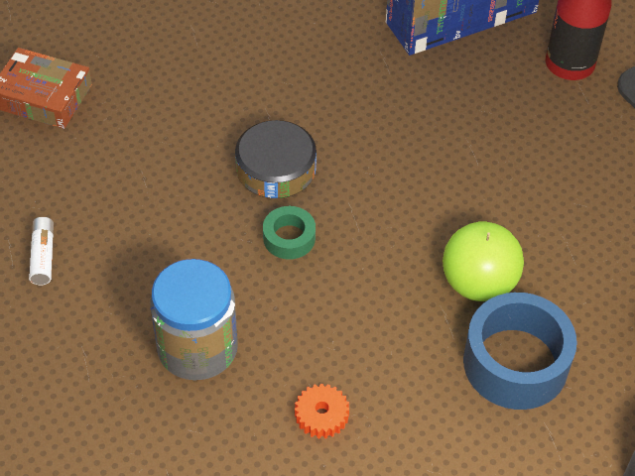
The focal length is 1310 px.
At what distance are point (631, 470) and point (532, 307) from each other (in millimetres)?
184

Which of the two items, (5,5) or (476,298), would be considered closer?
(476,298)

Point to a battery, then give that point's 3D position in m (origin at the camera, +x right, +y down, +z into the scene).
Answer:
(41, 251), at (-0.275, 0.013, 1.303)

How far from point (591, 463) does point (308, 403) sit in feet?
0.870

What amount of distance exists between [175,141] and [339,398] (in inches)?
14.46

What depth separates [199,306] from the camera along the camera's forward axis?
1.171 metres

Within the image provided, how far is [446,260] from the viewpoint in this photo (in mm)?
1271

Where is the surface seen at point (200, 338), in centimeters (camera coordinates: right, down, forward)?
(-10.5, 9.1, 117.8)

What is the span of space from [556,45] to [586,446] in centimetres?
47.6

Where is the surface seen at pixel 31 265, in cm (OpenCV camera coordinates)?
(-28.3, 2.7, 129.7)

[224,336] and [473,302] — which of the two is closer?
[224,336]

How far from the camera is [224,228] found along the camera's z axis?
1349 mm

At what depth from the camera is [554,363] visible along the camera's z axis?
1.203 metres

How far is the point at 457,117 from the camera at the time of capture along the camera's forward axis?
1444 mm

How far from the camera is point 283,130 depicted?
54.44 inches

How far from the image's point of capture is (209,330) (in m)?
1.177

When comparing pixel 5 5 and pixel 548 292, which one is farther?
pixel 5 5

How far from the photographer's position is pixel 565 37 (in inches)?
56.47
